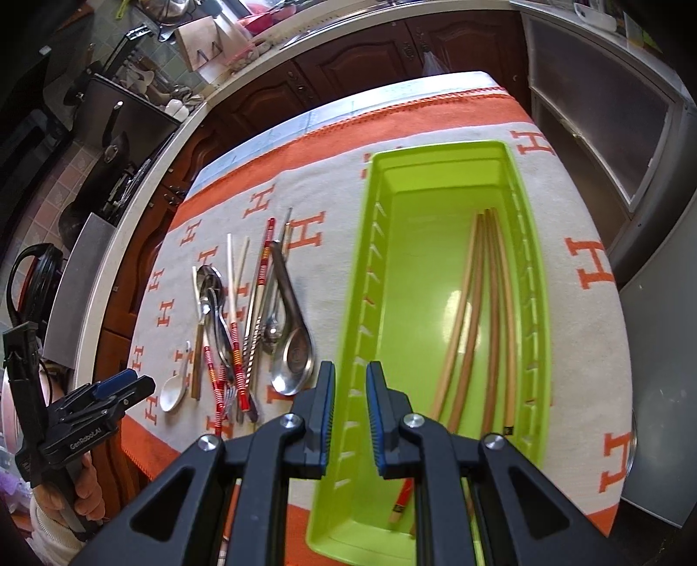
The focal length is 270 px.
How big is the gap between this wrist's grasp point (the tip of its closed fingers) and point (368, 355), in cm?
4.8

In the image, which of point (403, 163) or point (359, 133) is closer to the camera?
point (403, 163)

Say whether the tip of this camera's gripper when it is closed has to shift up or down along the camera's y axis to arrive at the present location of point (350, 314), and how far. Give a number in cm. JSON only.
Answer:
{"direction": "up", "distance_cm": 2.8}

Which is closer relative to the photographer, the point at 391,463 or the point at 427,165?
the point at 391,463

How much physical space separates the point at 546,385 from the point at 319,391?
4.17 inches

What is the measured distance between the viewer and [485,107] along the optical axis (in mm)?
241

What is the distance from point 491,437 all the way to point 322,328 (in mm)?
166

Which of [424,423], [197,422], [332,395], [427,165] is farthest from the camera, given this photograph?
[197,422]

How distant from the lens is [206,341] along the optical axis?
0.877 feet

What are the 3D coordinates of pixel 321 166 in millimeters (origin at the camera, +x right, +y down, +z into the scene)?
(-35, -168, 306)

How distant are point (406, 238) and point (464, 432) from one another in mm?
154

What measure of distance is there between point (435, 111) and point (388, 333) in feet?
0.958

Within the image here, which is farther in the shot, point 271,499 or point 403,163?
point 403,163

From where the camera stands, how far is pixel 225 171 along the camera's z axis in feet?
1.479

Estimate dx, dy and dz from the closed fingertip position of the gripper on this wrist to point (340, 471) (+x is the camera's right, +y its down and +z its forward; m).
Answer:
(-0.007, 0.069, 0.011)

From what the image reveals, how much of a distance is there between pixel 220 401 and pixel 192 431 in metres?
0.074

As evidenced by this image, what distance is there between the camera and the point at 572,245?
0.151 m

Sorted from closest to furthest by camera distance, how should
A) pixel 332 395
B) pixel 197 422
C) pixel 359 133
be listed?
pixel 332 395, pixel 197 422, pixel 359 133

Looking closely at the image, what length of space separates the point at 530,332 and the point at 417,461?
11.3cm

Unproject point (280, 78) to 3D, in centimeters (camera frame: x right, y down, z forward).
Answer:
(-22.4, -71.7, 61.9)

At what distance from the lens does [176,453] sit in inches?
9.24

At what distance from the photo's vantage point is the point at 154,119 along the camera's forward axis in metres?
0.585

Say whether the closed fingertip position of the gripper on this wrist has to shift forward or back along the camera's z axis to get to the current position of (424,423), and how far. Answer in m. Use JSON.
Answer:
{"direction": "back", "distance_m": 0.052}

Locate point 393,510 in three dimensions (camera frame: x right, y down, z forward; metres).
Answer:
(0.029, 0.138, 0.133)

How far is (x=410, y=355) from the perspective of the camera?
0.178 m

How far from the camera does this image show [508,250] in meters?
0.173

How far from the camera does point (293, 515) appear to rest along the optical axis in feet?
0.527
